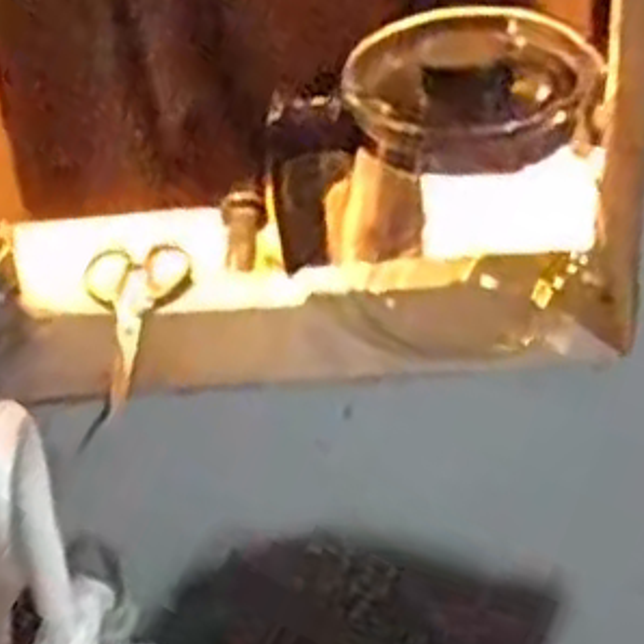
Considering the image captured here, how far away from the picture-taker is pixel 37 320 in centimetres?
75.0

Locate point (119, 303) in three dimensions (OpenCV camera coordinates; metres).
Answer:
(-0.120, -0.011, 0.760)

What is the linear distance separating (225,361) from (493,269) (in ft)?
0.581

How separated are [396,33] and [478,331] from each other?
0.554 ft

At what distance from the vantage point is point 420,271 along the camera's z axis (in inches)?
30.91

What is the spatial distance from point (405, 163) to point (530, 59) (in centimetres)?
10.0

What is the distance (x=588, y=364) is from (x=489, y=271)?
102mm

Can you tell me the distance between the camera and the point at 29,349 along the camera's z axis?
729 millimetres

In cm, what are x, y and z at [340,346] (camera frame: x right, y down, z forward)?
(1.0, 1.4, 71.8)

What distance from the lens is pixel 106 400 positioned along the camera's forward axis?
0.689m

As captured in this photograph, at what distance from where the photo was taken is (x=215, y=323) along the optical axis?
0.747 m

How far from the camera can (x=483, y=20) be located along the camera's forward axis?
697mm

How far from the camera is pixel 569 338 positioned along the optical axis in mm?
704

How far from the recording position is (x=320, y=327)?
2.400 ft

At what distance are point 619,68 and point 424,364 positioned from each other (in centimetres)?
18.8

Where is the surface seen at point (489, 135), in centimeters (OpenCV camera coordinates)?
(7.9, -8.9, 61.5)

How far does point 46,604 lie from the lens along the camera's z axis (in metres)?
0.658

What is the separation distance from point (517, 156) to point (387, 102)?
0.087m
